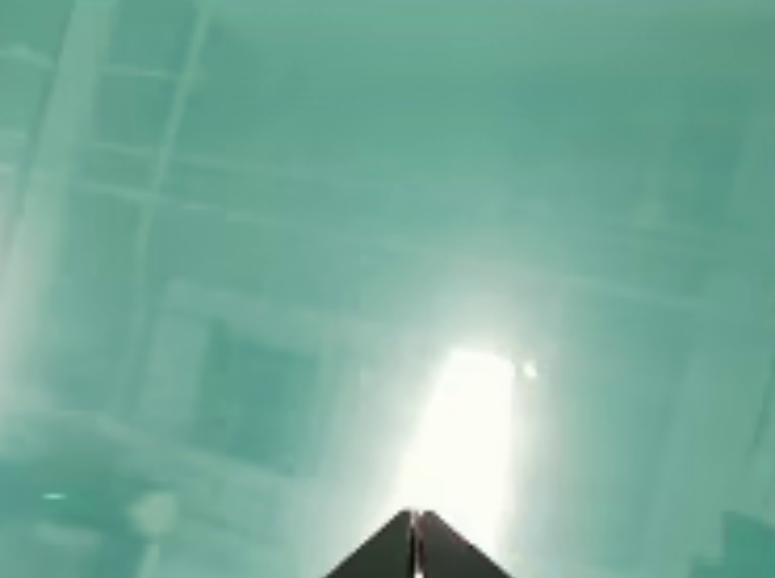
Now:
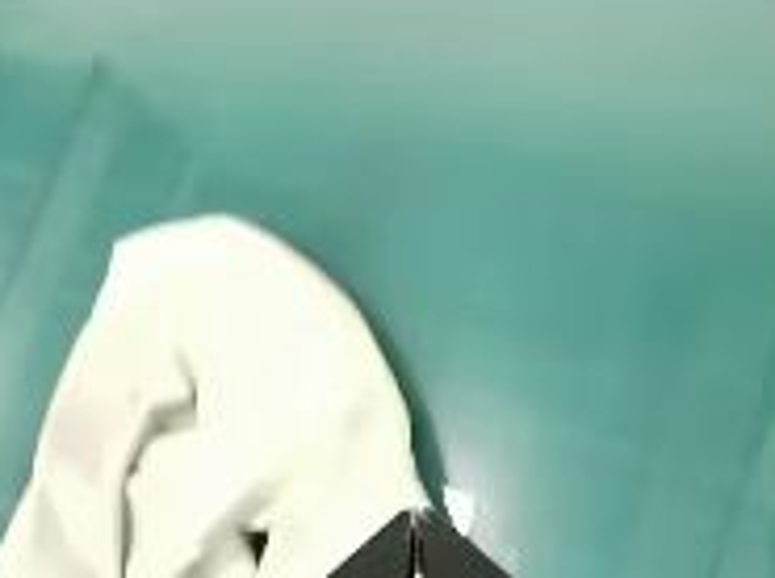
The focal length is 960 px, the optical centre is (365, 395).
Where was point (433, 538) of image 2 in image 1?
on the gripper
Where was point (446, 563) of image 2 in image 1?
on the gripper
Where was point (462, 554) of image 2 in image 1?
on the gripper
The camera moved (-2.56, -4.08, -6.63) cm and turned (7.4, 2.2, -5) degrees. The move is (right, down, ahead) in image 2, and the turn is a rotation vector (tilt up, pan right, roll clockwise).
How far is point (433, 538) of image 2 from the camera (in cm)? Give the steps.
Match in image 1: it moves with the camera, so can't triangulate
Depth ≈ 15.5 cm
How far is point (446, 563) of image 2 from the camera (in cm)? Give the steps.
Match in image 1: it moves with the camera, so can't triangulate
Depth ≈ 14.2 cm
